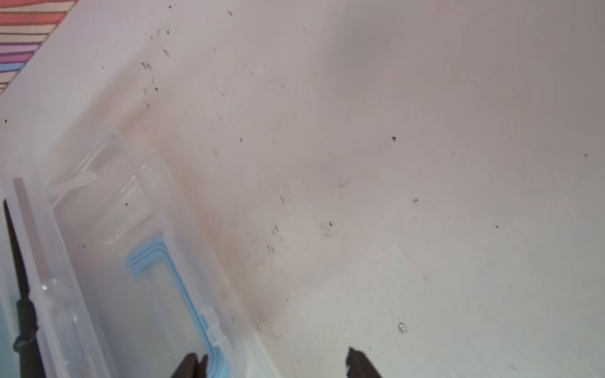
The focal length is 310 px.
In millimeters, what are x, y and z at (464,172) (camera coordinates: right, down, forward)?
(96, -9, 200)

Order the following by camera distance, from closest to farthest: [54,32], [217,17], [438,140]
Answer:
1. [438,140]
2. [217,17]
3. [54,32]

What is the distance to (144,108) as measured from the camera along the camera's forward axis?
0.972ft

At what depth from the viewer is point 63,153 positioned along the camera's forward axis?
330mm

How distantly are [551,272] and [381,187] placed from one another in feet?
0.314

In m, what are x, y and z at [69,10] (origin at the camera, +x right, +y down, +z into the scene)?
(-0.315, -0.226, 0.392)

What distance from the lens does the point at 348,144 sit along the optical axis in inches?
8.87

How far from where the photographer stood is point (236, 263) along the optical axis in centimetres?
24.0

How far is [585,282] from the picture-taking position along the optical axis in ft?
0.577

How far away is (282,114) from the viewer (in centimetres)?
24.5

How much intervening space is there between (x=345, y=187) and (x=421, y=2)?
0.420 feet

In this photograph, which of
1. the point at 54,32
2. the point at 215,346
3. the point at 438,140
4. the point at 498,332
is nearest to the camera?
the point at 498,332

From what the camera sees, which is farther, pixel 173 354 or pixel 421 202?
pixel 173 354

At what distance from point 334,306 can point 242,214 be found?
9.3cm

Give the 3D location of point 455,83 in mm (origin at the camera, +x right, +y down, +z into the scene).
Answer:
(94, -62, 209)

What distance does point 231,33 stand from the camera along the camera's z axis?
0.274m

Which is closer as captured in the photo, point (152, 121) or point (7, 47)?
point (152, 121)

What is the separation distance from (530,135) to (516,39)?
0.182ft

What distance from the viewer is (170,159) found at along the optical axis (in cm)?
27.6

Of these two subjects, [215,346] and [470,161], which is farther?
[215,346]

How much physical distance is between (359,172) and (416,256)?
0.061m

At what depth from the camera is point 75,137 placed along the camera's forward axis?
32.7 centimetres

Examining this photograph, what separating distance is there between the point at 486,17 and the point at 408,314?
0.585ft
